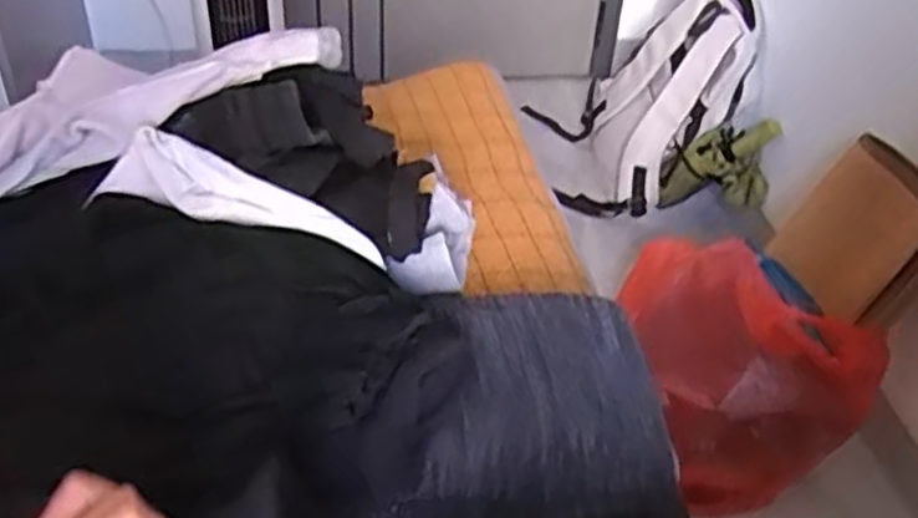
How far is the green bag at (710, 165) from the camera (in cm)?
165.7
